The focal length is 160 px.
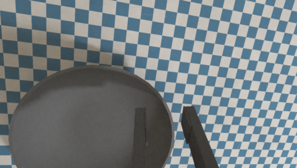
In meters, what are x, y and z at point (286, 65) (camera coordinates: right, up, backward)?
(0.203, 0.027, -0.233)

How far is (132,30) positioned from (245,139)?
0.243 m

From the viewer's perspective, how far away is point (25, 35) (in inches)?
6.69

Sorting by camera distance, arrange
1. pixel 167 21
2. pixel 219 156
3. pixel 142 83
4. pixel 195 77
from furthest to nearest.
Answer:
pixel 219 156, pixel 195 77, pixel 167 21, pixel 142 83

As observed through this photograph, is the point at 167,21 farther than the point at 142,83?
Yes

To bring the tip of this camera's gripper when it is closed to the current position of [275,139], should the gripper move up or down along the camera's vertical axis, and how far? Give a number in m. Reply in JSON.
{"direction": "down", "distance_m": 0.063}

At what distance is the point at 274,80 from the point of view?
0.236 meters

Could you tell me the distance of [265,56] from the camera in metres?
0.223

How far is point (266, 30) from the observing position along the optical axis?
0.213m

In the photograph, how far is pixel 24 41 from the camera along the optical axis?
0.171 metres

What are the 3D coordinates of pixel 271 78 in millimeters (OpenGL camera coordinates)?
(183, 8, -234)

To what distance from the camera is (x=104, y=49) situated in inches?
7.34

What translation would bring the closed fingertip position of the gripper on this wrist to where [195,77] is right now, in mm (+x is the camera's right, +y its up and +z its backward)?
(49, 38, -68)

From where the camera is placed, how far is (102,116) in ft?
0.664

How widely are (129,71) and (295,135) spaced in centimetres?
30.4

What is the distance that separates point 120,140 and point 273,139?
0.831ft

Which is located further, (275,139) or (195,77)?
(275,139)

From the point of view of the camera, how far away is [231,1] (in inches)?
7.72

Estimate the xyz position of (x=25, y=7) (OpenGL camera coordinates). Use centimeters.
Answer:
(-12.7, 7.9, -16.4)

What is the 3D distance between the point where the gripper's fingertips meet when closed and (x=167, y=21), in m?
0.114

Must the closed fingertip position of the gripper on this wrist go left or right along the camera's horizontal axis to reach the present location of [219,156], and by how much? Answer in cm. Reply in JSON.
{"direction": "right", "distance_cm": 10.1}

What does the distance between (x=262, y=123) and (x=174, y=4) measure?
0.747 ft

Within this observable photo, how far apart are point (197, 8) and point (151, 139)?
175 millimetres

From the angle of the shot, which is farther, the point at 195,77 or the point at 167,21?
the point at 195,77

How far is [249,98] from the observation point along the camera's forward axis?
0.776 feet

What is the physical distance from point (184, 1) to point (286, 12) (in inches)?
5.68

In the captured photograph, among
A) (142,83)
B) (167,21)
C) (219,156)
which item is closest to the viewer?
(142,83)
